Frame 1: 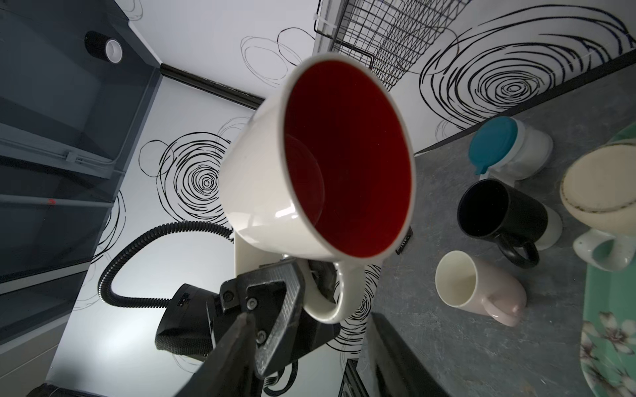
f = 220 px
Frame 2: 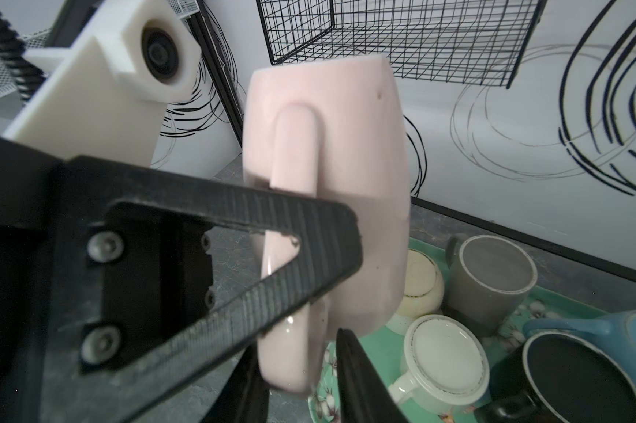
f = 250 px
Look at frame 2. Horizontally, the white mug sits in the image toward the right.
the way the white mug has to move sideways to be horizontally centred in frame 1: left.
